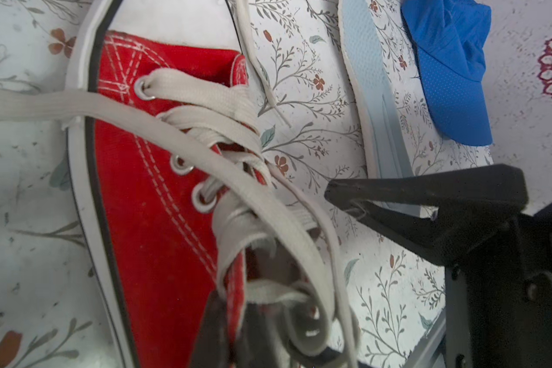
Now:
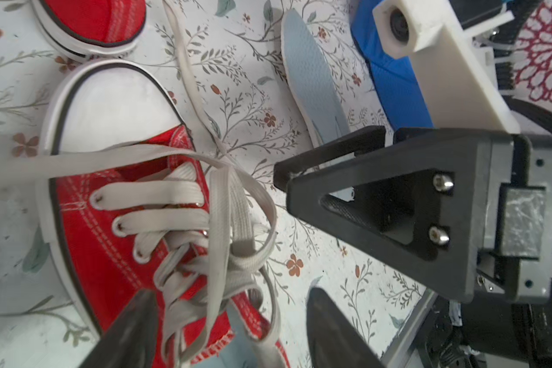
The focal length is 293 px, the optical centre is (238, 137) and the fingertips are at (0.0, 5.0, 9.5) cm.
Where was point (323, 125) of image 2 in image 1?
[370, 101]
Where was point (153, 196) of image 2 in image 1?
[212, 100]
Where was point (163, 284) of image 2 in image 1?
[211, 201]
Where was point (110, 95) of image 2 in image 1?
out of view
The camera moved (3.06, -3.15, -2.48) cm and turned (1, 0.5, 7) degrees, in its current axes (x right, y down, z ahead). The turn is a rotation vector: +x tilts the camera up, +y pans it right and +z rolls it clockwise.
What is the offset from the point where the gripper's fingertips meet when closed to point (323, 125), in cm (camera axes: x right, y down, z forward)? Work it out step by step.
Match in image 1: (370, 101)
Lens distortion: small
Without the rotation = (370, 101) rotated by (-1, -0.5, -7) degrees = (362, 91)
Disparity in x = 362 - 323 = 39 px
Pixels from centre = 362 - 238 = 124 px
Depth = (focal length × move right - pixels from centre × move ahead) / disparity = (293 × 3.06 - 124 × (-2.48)) / 39 = (896.58 - (-307.52)) / 39 = 1204.1 / 39 = 30.9 cm
Right of the camera = (x - centre x) × depth / focal length = (323 - 238) × 30.9 / 293 = 9.0 cm
Down from the camera = (y - centre y) × depth / focal length = (125 - 137) × 30.9 / 293 = -1.3 cm
Offset = (right, down, depth) - fingertips = (9.0, -1.3, 30.9) - (0.0, 5.0, 9.5) = (9.0, -6.3, 21.4) cm
Between the fingers? no
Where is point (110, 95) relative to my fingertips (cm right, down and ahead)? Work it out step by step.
Match in image 1: out of view, so can't triangulate
Depth ≈ 16.0 cm
Right of the camera = (x - centre x) × depth / focal length = (110 - 238) × 16.0 / 293 = -7.0 cm
Down from the camera = (y - centre y) × depth / focal length = (95 - 137) × 16.0 / 293 = -2.3 cm
Offset = (right, down, depth) - fingertips = (-7.0, -2.3, 16.0) - (0.0, 5.0, 9.5) = (-7.0, -7.3, 6.5) cm
Between the fingers? no
